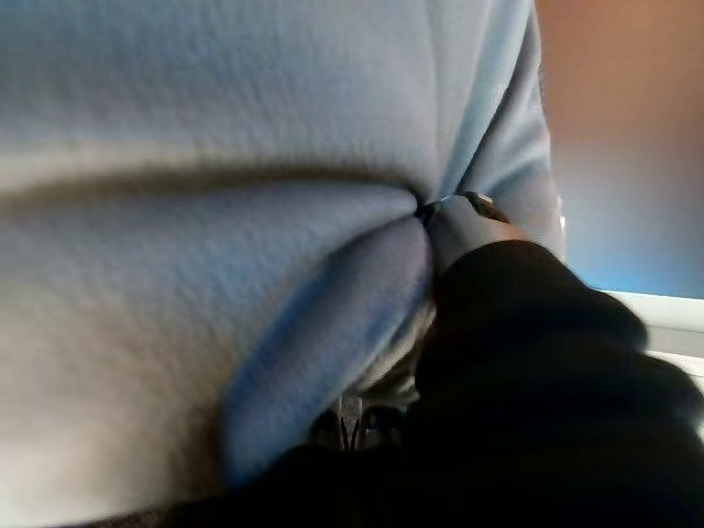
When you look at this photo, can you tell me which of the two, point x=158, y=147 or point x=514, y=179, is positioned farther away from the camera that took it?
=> Point x=514, y=179.
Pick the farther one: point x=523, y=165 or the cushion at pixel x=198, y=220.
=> Point x=523, y=165.
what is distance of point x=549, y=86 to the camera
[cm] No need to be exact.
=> Approximately 55 cm.
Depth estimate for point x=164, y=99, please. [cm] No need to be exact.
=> Approximately 5 cm.
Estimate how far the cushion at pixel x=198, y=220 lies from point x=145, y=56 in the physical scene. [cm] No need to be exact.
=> Approximately 2 cm.
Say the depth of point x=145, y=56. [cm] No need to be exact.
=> Approximately 4 cm.
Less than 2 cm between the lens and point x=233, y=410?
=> No.
